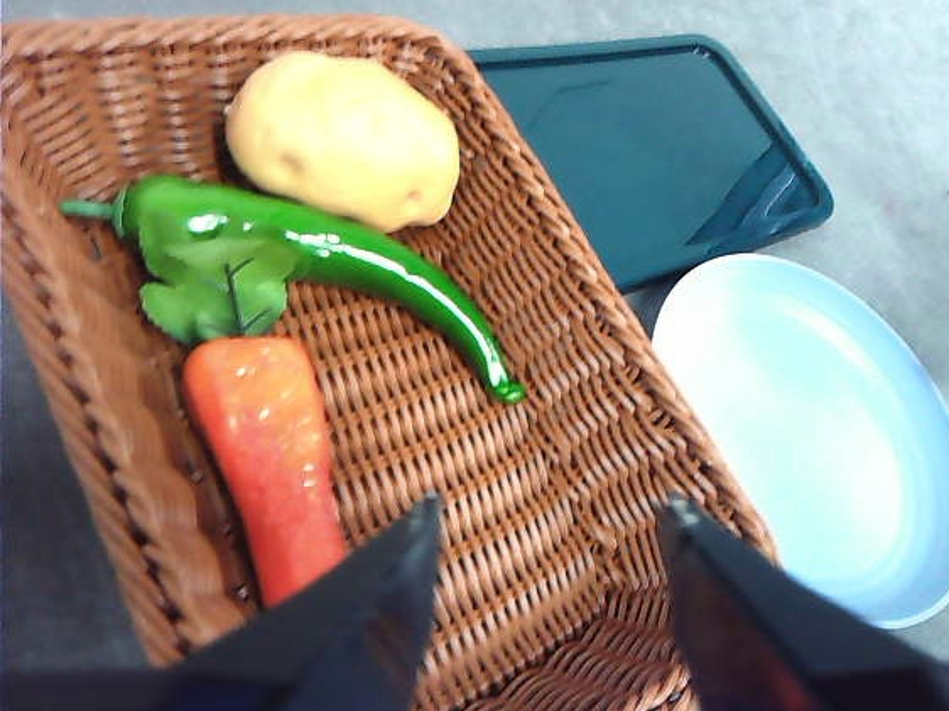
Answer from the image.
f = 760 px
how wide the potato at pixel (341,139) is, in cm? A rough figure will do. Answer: 6 centimeters
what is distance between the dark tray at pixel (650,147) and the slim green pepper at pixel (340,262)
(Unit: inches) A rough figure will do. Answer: 10 inches
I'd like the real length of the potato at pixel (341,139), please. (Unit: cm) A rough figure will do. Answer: 9 centimeters
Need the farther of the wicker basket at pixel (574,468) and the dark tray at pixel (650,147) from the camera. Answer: the dark tray
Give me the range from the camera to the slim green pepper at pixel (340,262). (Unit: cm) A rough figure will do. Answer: 30 centimeters
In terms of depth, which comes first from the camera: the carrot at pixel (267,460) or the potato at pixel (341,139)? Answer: the carrot
